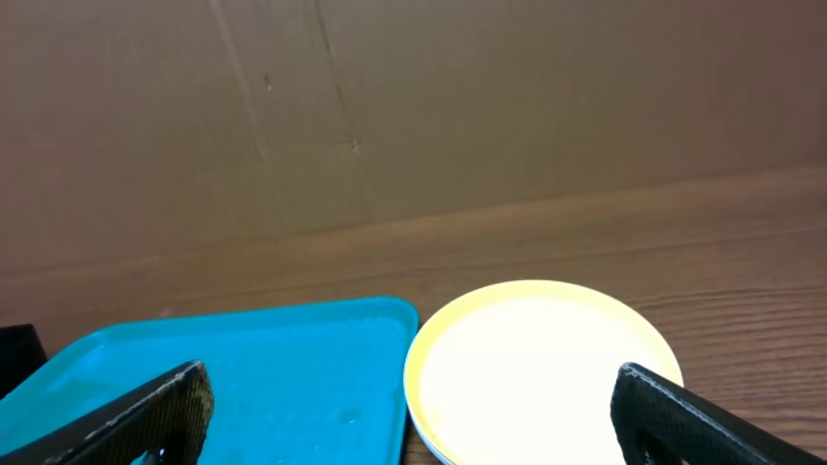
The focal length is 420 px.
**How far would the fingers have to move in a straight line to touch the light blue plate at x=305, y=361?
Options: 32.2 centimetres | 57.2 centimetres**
32.2 centimetres

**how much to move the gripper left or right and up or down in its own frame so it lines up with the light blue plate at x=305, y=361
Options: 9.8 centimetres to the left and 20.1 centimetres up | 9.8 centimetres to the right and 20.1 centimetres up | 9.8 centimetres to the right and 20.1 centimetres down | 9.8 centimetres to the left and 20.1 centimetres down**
9.8 centimetres to the left and 20.1 centimetres down

